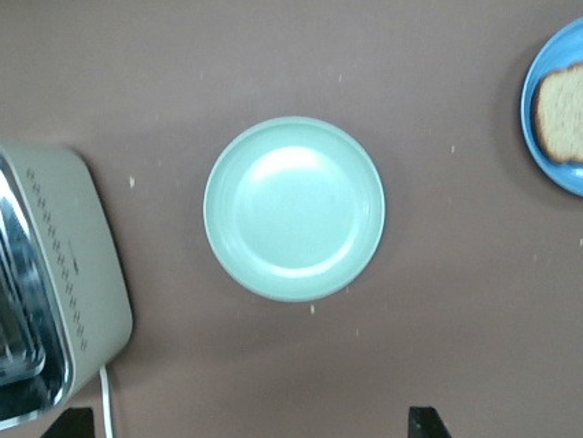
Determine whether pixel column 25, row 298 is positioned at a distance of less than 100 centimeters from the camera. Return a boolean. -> True
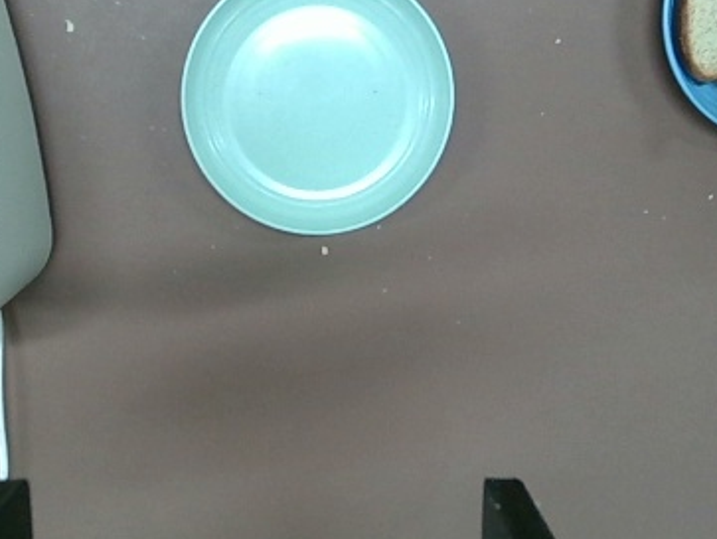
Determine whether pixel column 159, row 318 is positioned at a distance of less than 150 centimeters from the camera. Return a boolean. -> True
